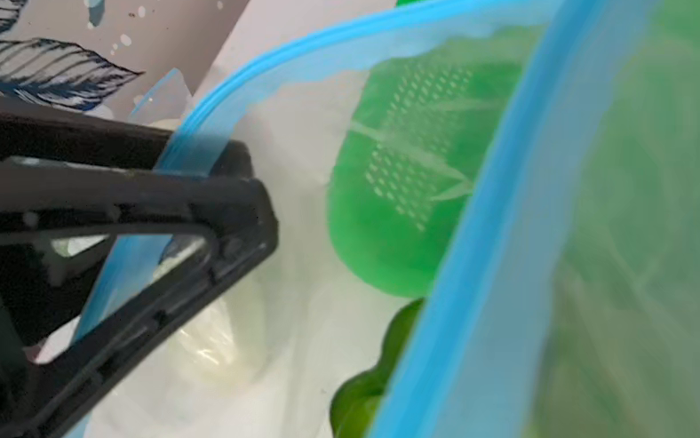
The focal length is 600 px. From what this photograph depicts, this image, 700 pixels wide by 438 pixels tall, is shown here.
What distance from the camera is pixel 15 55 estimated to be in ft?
1.888

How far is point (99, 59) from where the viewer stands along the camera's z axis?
65.2 cm

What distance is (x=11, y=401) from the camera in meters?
0.115

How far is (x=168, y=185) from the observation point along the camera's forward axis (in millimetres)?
118

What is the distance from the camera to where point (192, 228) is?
0.122m

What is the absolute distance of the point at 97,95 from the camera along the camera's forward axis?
0.661 metres

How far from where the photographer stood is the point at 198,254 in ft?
0.423

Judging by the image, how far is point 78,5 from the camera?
61.6 cm
